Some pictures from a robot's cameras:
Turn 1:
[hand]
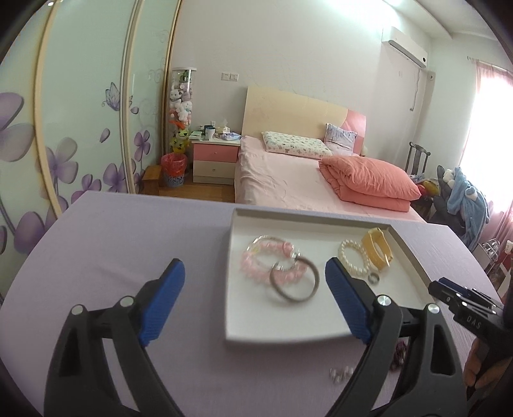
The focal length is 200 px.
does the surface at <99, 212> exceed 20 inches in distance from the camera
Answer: No
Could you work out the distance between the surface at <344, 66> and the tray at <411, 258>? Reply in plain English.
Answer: roughly 92.9 inches
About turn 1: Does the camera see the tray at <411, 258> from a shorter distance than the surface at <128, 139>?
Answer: Yes
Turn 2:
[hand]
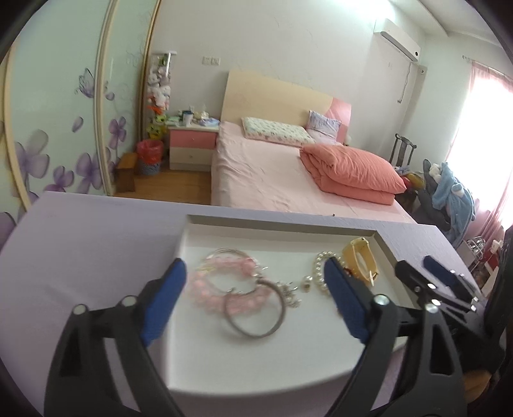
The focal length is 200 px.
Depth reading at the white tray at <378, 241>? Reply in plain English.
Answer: Depth: 12.1 inches.
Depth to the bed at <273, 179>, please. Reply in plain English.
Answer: It's 43.9 inches away.
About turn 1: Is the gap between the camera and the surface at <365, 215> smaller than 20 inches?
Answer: No
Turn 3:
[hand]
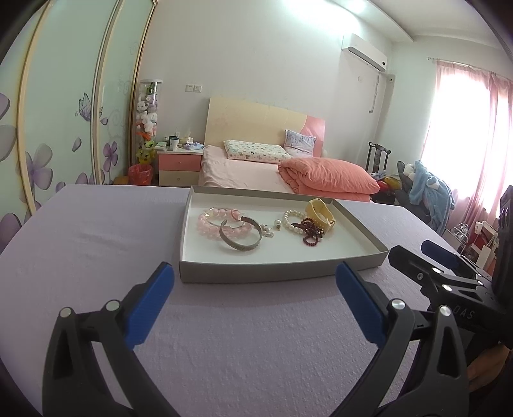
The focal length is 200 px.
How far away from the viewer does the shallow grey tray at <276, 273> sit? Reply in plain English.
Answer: Around 8.8 inches.
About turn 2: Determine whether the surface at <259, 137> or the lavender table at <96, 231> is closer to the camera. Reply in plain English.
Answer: Looks like the lavender table at <96, 231>.
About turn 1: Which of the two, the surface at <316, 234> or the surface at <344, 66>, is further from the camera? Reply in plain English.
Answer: The surface at <344, 66> lies farther out.
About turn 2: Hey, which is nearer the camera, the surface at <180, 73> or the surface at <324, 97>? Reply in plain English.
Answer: The surface at <180, 73>, I think.
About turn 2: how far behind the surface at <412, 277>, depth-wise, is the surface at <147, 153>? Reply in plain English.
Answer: Something like 54.6 inches.
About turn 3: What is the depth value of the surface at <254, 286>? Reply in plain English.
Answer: Roughly 8.9 inches from the viewpoint.
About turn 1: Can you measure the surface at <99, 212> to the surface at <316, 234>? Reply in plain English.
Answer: I'd say 16.2 inches.
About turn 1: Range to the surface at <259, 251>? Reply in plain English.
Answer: It's 10.9 inches away.
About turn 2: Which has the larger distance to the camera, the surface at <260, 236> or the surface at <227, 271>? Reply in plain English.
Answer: It would be the surface at <260, 236>.
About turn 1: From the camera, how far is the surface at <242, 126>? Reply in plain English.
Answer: 79.5 inches, roughly.
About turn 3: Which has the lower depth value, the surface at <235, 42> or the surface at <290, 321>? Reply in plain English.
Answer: Should be the surface at <290, 321>.
